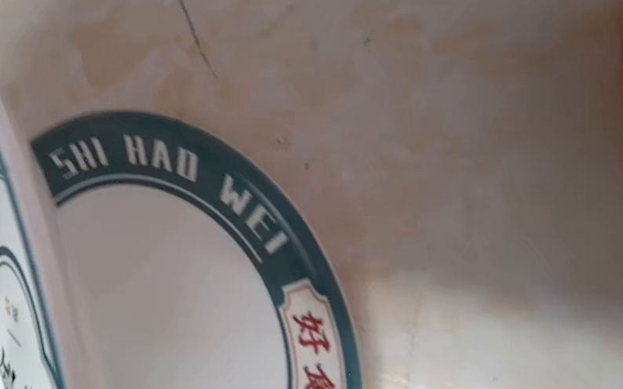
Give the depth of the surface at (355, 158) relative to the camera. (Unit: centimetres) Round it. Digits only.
18
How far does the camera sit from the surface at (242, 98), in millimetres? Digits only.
191
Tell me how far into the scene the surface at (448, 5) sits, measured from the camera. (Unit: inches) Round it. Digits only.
7
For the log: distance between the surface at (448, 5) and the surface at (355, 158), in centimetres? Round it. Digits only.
5
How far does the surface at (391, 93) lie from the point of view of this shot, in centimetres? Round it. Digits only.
18
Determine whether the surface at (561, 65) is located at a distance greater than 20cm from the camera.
No
